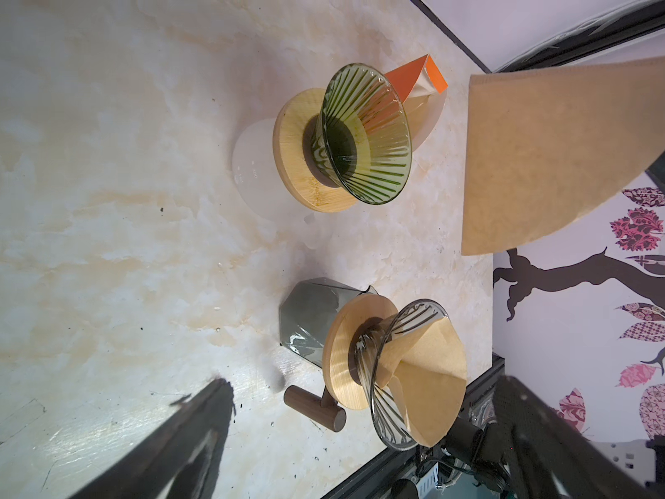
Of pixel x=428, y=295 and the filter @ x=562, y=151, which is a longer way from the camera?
Pixel x=428, y=295
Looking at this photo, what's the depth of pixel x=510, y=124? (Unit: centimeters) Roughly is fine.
14 centimeters
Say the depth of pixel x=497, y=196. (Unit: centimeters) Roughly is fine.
14 centimeters
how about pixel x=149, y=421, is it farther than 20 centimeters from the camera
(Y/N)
Y
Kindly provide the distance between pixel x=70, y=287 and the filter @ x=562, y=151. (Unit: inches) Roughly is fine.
13 inches
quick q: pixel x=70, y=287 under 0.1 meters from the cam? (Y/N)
N
